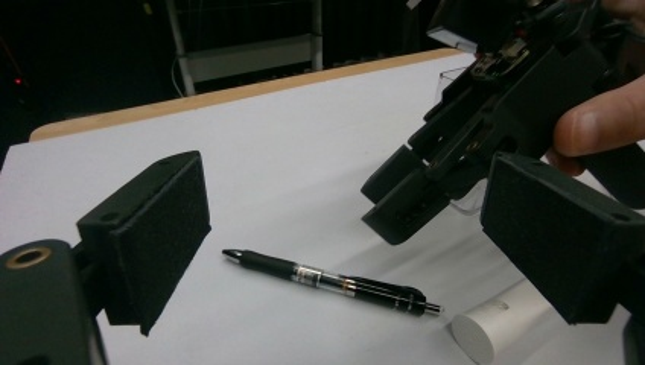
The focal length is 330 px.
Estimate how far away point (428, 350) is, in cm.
18.7
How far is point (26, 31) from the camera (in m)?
1.511
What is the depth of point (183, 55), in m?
1.616
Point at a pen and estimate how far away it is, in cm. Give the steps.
Position in the image: (402, 298)
Edges: (222, 253), (442, 308)
Size in pixels = sqrt((442 - 222)^2 + (308 - 253)^2) = 227 px
Real size: about 15.1 cm
Distance from the camera = focal length * real size / size in pixels = 330 * 15.1 / 227 = 22.0 cm
